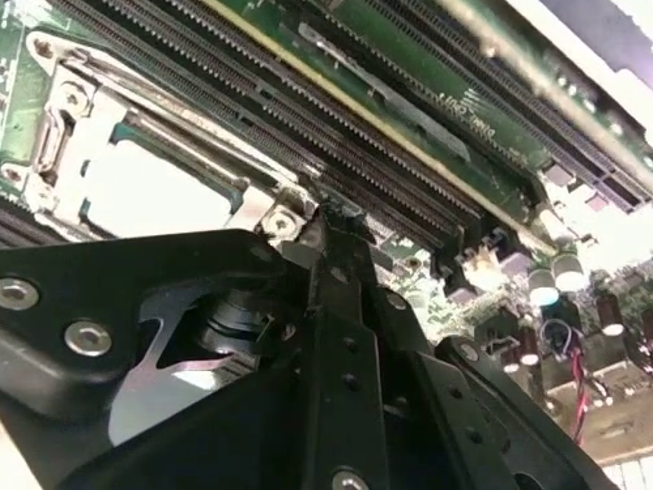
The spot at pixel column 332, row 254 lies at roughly 5.2 inches from the camera.
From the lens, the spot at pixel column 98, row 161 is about 6.1 inches away.
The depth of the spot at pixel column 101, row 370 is 2.6 inches.
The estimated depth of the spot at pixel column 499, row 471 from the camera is 3.0 inches.
